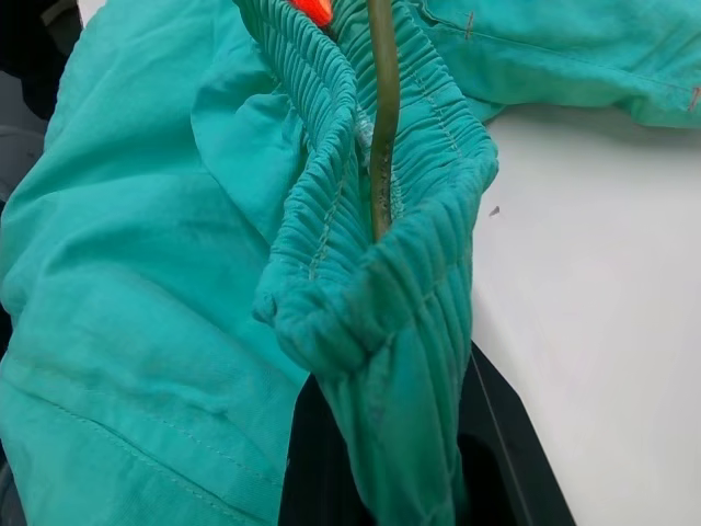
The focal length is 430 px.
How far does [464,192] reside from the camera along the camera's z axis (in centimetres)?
6.6

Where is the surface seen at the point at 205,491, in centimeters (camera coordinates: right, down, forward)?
(-3.1, 5.0, 9.4)

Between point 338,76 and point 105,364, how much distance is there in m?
0.092

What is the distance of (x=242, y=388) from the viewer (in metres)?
0.103

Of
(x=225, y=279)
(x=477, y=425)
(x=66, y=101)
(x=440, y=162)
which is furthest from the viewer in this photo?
(x=66, y=101)

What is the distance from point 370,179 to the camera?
0.086m

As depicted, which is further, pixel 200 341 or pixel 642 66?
pixel 642 66

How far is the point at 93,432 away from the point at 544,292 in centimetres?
15.7

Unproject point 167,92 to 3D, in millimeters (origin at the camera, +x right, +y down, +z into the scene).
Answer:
(-69, -67, 167)

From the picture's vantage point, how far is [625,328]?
0.535 feet

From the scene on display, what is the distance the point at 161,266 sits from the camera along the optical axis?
0.422 feet

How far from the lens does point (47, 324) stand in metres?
0.120

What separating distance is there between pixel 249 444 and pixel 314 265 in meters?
0.052

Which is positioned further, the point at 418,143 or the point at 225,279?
the point at 225,279

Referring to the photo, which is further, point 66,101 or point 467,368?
point 66,101

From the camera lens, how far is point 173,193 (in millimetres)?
139

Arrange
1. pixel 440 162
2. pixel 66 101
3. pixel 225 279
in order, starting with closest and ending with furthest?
pixel 440 162 → pixel 225 279 → pixel 66 101

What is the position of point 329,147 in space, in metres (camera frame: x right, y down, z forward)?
(-0.003, -0.022, 0.083)

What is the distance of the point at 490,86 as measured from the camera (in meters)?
0.174

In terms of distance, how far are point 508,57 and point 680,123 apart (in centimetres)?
7.0

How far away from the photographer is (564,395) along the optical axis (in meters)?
0.156
